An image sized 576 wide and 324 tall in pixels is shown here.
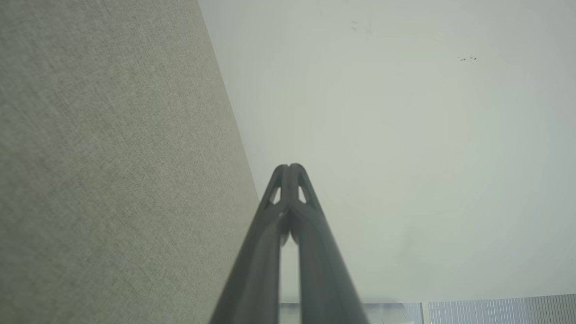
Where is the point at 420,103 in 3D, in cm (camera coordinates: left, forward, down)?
(-32.4, 58.1, -14.4)

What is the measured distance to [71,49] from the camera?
5.72 inches

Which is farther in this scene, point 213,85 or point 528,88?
point 528,88

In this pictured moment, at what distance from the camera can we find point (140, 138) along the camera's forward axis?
7.76 inches

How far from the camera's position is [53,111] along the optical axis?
0.134 m

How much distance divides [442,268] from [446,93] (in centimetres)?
77.2

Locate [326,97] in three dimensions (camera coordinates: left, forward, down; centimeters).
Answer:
(-9.3, 59.4, -15.8)

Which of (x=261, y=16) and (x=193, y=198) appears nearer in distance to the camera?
(x=193, y=198)

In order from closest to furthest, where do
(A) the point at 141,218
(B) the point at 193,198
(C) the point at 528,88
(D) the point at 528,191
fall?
(A) the point at 141,218, (B) the point at 193,198, (C) the point at 528,88, (D) the point at 528,191

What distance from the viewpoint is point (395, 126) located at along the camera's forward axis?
2.047 ft

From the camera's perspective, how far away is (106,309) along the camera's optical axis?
0.164 meters

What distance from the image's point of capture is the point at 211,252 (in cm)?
29.5

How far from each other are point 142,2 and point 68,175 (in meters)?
0.164

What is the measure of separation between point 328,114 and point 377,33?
211 millimetres

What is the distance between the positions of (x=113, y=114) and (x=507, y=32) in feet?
2.295

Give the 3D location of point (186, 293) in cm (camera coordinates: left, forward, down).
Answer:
(10.0, 24.4, 12.8)

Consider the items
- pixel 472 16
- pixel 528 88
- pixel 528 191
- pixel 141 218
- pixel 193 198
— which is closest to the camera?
pixel 141 218

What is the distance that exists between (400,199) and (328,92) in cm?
43.4

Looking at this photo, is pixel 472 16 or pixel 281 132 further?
pixel 281 132

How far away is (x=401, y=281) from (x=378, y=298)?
17.8cm

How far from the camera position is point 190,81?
0.923 feet

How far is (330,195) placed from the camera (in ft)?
2.585

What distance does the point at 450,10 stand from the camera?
1.503ft
